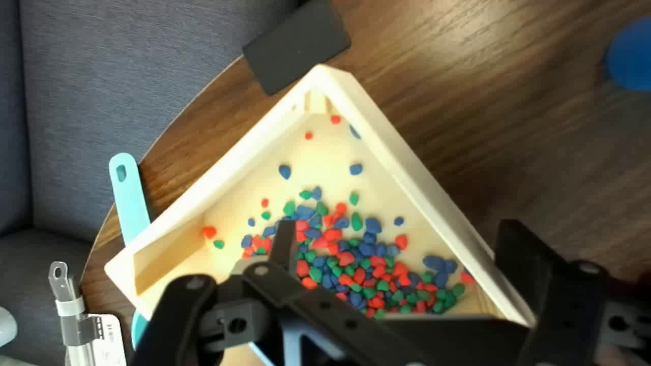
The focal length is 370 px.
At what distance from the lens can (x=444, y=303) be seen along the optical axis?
202 mm

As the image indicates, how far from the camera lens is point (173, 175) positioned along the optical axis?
23.1 centimetres

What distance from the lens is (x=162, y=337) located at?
8.6 cm

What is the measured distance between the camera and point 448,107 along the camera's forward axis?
0.18m

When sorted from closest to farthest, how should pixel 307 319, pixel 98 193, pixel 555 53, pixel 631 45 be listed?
pixel 307 319, pixel 631 45, pixel 555 53, pixel 98 193

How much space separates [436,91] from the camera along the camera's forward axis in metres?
0.18

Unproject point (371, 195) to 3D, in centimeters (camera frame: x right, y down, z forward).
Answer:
(2.3, 0.5, 20.0)

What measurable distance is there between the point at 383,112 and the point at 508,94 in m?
0.06

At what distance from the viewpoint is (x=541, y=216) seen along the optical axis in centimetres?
18.4

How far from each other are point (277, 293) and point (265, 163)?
0.12 meters

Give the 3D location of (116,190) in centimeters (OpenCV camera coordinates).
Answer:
(-13.4, 0.3, 23.6)

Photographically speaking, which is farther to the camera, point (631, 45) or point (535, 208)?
point (535, 208)

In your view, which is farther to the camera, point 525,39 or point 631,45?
point 525,39

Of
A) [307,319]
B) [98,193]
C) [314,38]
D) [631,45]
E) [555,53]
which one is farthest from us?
[98,193]

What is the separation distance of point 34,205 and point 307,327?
1087 millimetres

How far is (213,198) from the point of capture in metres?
0.20

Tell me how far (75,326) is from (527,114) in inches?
12.68

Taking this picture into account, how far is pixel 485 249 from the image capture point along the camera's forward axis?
0.17 m

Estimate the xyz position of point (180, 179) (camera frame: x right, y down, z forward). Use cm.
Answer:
(-9.1, -0.4, 23.0)

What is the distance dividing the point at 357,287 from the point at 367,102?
0.339ft

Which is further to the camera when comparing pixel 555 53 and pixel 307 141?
pixel 307 141

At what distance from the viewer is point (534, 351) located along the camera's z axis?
74 mm

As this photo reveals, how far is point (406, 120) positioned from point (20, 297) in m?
1.09
